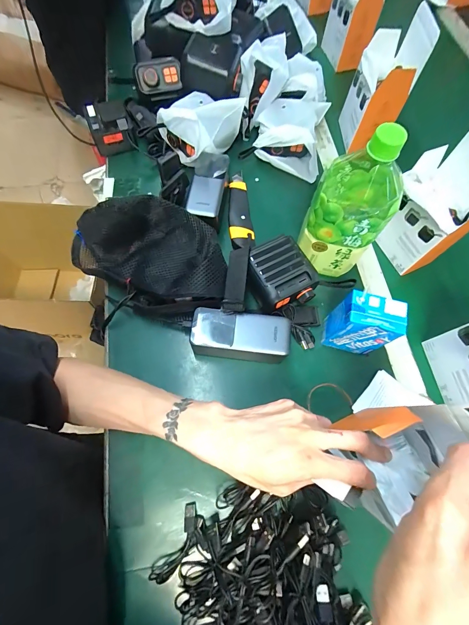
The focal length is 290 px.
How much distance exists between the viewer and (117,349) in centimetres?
44.1

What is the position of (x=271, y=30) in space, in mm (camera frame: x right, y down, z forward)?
(68, -510, 531)

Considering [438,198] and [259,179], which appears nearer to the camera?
[438,198]

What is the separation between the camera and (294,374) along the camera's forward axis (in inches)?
16.77

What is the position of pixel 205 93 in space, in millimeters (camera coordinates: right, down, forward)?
(-49, -368, 495)

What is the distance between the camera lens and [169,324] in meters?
0.43

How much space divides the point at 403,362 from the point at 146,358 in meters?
0.38

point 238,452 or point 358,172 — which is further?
point 358,172

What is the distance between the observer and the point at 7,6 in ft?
4.88

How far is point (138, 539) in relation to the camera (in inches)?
13.40

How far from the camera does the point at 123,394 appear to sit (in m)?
0.33

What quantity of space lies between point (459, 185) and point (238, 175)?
1.089ft

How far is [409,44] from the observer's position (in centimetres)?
45.1

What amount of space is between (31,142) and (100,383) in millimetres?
1529

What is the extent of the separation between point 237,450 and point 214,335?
5.71 inches

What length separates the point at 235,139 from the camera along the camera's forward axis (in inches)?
21.09

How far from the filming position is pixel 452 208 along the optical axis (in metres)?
0.39

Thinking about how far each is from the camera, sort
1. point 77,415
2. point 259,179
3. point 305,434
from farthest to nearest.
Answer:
1. point 259,179
2. point 77,415
3. point 305,434

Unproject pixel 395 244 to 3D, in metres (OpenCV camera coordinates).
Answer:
(0.255, -0.108, 0.467)

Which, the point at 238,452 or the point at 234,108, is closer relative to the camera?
the point at 238,452

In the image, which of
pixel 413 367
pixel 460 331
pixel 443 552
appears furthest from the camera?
pixel 413 367

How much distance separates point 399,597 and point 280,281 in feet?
1.03

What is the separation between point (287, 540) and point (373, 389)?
213 millimetres
